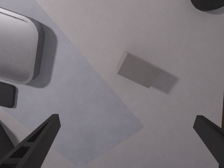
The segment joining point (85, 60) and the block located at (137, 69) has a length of 5.0 inches.
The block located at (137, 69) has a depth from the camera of 10.8 inches.
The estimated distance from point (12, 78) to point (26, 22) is 5.1 inches.
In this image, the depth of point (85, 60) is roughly 12.5 inches.
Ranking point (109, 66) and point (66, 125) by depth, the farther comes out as point (66, 125).
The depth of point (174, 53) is 12.5 inches.
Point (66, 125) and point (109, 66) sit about 8.6 inches from each other.
